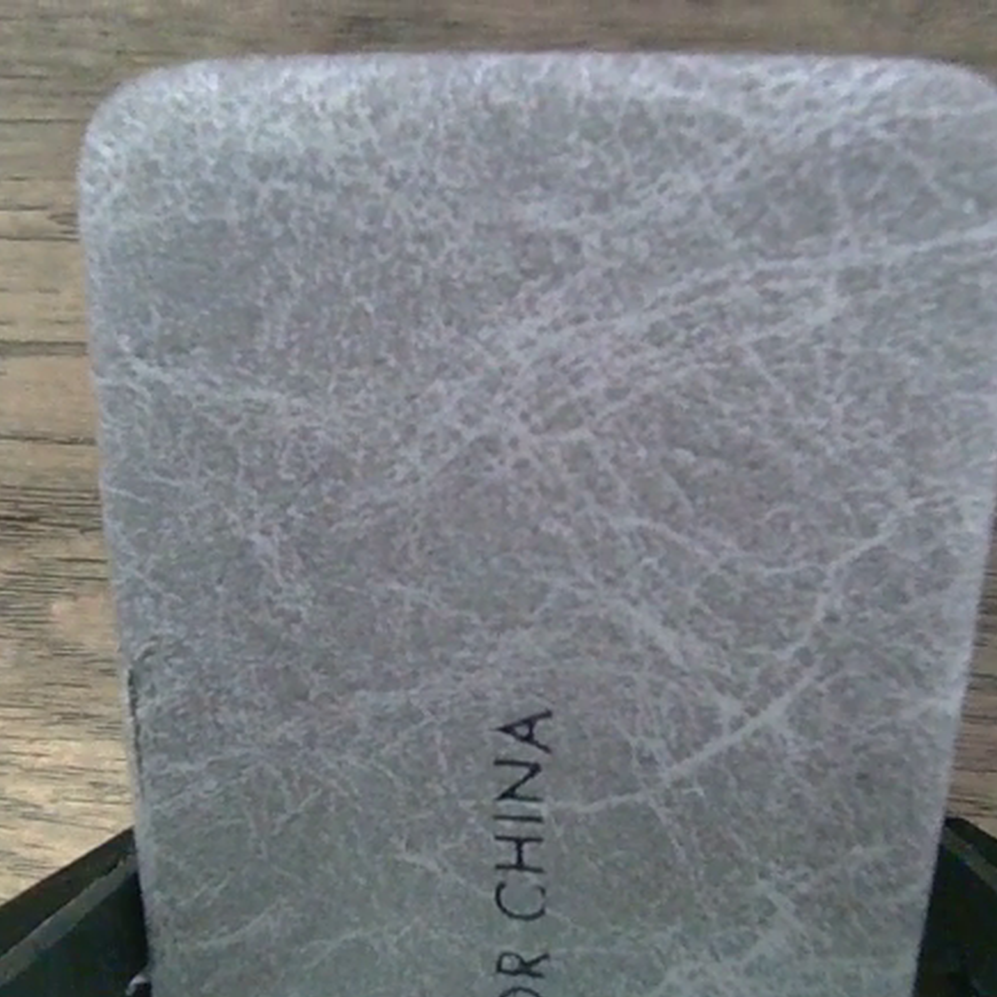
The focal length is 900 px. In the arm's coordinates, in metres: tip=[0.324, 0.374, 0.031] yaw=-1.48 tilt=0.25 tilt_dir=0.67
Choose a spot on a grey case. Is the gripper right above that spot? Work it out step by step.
Grey case: at (555, 399)
Spot straight below the gripper: (549, 873)
Gap right in the image ~ 0.004 m
Gap up in the image ~ 0.052 m
Image right, in the arm's axes = (cos(yaw), sin(yaw)) = (cos(-1.48), sin(-1.48)) = (0.091, -0.996)
Image up, in the arm's axes = (-sin(yaw), cos(yaw)) = (0.996, 0.091)
Move = gap right * image right + gap up * image up = 0.004 * (0.091, -0.996) + 0.052 * (0.996, 0.091) = (0.052, 0.001) m
Target = tip + move = (0.324, 0.374) + (0.052, 0.001) = (0.376, 0.375) m
Distance to move = sqrt(0.052**2 + 0.001**2) = 0.052 m
Lined up (within 0.02 m)? 0.052 >= 0.02, so no
